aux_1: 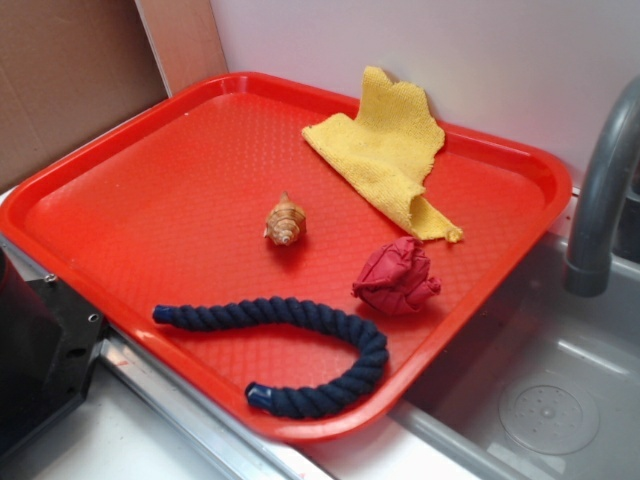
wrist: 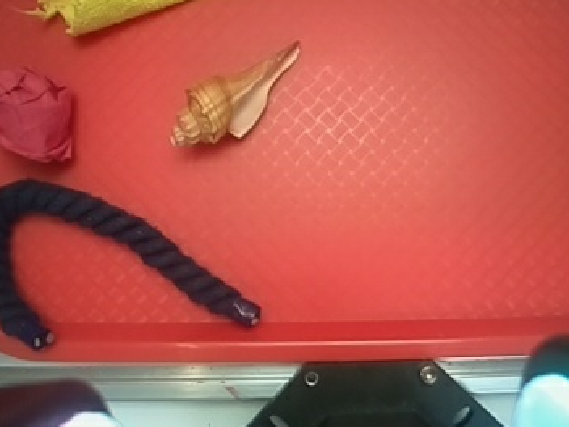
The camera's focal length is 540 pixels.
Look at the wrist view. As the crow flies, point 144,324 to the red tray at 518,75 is 252mm.
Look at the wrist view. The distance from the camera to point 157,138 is 303mm.
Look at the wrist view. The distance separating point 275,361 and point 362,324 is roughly 51mm.
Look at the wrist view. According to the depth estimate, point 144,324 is 295mm from the camera.
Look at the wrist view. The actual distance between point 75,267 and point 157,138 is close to 84mm.
